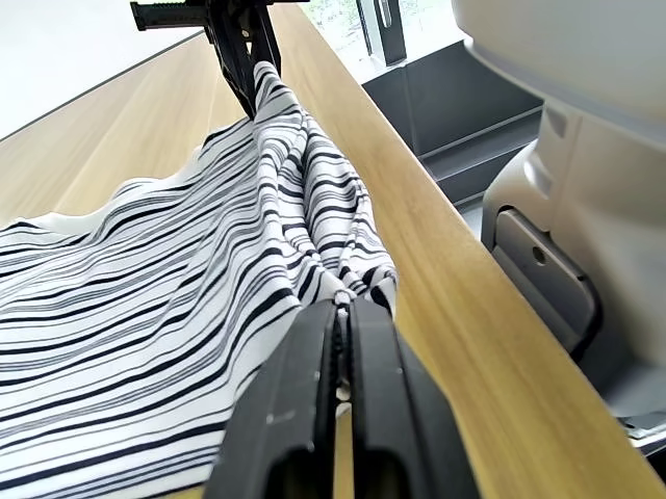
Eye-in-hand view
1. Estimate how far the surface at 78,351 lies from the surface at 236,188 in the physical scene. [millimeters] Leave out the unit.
120
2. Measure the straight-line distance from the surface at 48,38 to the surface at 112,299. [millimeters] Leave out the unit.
713
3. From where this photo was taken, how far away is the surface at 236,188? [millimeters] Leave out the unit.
188
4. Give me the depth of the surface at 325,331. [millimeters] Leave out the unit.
79
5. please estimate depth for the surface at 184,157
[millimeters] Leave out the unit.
271
